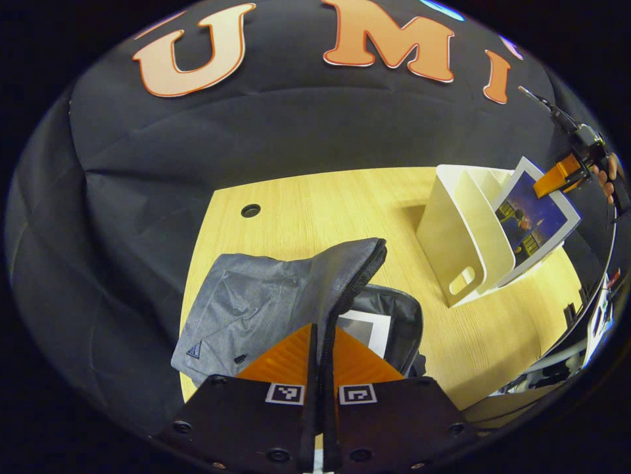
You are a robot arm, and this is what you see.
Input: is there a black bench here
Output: no
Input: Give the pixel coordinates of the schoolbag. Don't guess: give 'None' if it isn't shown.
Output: (265, 303)
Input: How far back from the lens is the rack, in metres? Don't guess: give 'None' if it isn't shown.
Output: 0.306
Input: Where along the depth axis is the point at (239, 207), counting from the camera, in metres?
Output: 0.593
